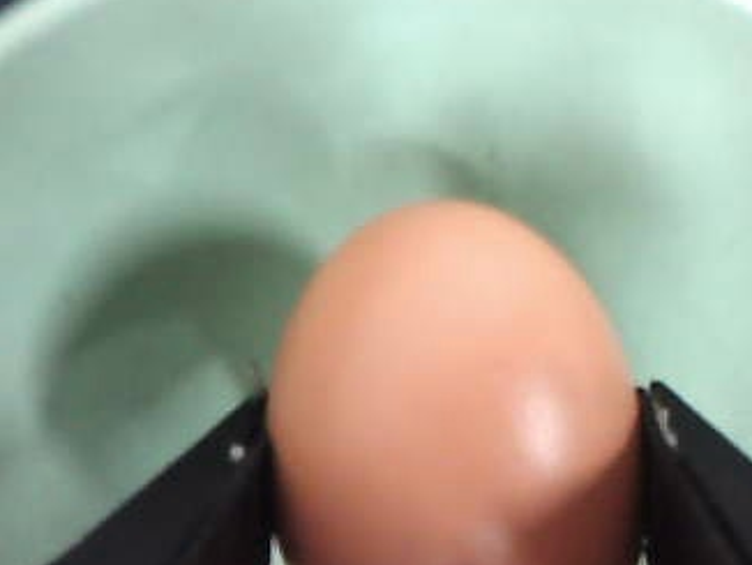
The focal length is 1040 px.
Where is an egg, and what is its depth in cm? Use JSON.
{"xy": [455, 402], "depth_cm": 10.5}
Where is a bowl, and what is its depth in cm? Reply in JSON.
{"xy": [40, 275], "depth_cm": 12.5}
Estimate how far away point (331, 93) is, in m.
0.135
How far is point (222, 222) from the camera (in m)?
0.145
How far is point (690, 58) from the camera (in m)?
0.121
